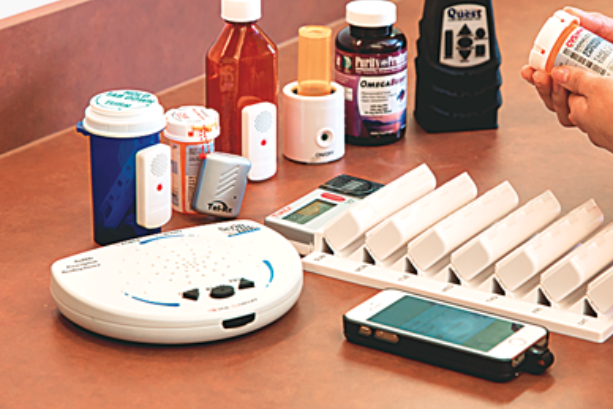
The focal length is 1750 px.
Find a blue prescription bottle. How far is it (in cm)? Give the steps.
Location: (119, 158)
Endpoints: (109, 243), (125, 90)
Apparent size = sqrt((125 - 109)^2 + (243 - 90)^2) = 154 px
Actual size: about 9.4 cm
Depth = focal length * actual size / apparent size = 1750 * 9.4 / 154 = 106.8 cm
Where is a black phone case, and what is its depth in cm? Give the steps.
Location: (436, 354)
Endpoints: (343, 332), (547, 365)
Apparent size = sqrt((547 - 343)^2 + (365 - 332)^2) = 207 px
Actual size: about 11.3 cm
Depth = focal length * actual size / apparent size = 1750 * 11.3 / 207 = 95.5 cm
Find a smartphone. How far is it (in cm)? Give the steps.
Location: (449, 335)
Endpoints: (345, 315), (553, 357)
Apparent size = sqrt((553 - 345)^2 + (357 - 315)^2) = 212 px
Actual size: about 11.8 cm
Depth = focal length * actual size / apparent size = 1750 * 11.8 / 212 = 97.4 cm
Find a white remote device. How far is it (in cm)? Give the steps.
Location: (182, 285)
Endpoints: (52, 297), (299, 272)
Apparent size = sqrt((299 - 52)^2 + (297 - 272)^2) = 248 px
Actual size: about 14.1 cm
Depth = focal length * actual size / apparent size = 1750 * 14.1 / 248 = 99.5 cm
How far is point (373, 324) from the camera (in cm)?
98.0
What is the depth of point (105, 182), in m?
1.076
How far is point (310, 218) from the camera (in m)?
1.110
